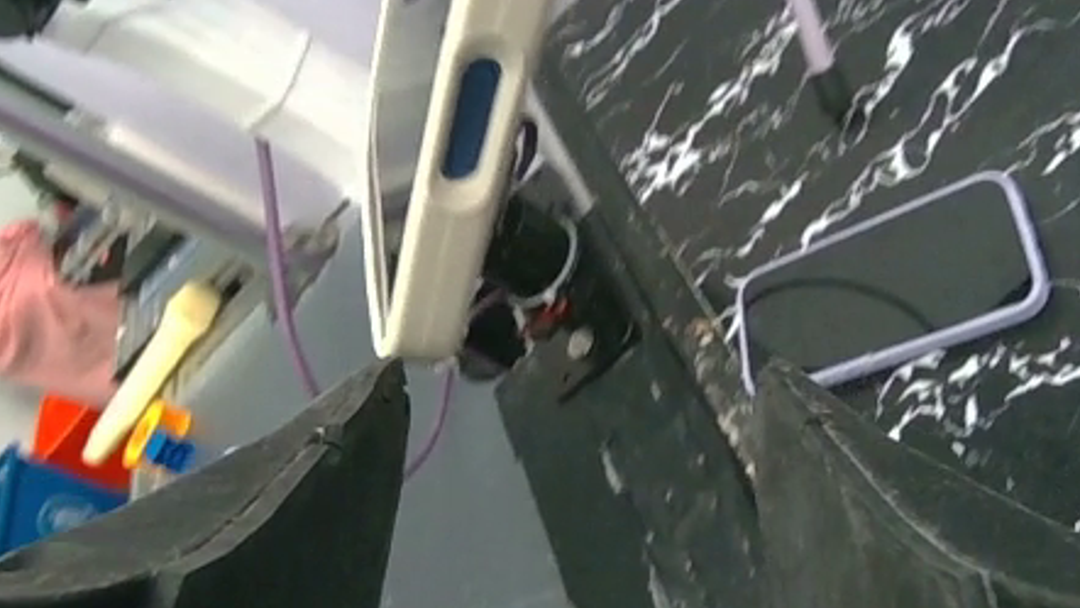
[request] Estimate the physical length of the phone seen at (937, 274) from the picture. In metres, please.
[reply] 0.155 m
[request] Estimate how far from the lens the phone seen at (937, 274) is. In metres, please.
[reply] 0.450 m
